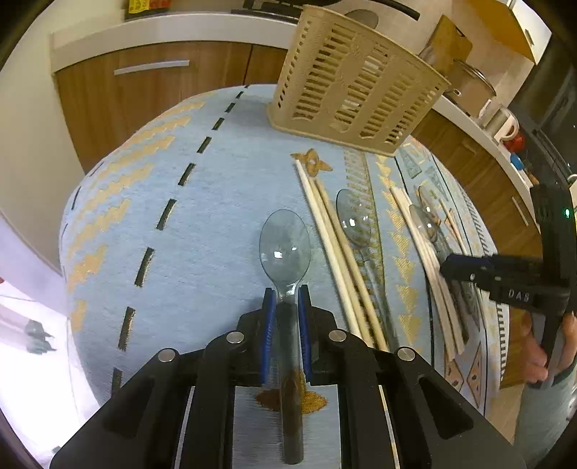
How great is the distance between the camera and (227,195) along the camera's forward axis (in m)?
0.16

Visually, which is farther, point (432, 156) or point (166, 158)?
point (432, 156)

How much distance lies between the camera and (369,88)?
18.5cm

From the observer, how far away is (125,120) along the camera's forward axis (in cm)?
31.4

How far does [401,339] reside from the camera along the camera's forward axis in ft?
0.48

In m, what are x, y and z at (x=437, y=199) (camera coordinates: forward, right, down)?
(0.275, 0.223, -0.053)

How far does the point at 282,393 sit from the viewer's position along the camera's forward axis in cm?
10.1

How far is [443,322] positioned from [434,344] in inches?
1.05

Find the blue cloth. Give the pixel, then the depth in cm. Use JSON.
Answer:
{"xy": [201, 224], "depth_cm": 14.5}

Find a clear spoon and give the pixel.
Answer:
(284, 245)

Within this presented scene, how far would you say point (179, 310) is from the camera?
0.371 ft

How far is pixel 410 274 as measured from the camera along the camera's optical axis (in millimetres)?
182

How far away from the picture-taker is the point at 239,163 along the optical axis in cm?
18.5

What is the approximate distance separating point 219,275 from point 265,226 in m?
0.05

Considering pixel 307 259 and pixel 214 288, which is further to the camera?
pixel 307 259

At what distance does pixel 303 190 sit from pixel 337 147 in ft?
0.32

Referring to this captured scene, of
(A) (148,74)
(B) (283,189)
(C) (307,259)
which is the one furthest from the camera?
(A) (148,74)

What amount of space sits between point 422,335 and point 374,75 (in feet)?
0.82

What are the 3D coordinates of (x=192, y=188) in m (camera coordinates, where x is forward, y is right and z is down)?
(0.157, -0.074, -0.035)
